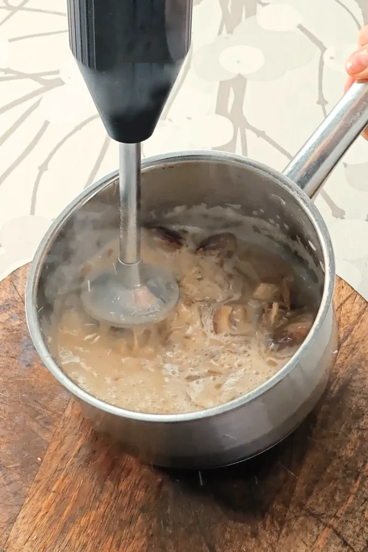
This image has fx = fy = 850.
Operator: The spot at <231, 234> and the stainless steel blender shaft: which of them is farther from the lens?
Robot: the spot at <231, 234>
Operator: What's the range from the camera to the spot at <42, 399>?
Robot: 50.8 cm
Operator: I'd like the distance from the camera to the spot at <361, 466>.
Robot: 47.4 cm
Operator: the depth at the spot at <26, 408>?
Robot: 50.5 cm
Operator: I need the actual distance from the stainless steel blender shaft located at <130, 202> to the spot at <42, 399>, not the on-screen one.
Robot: 13.6 cm
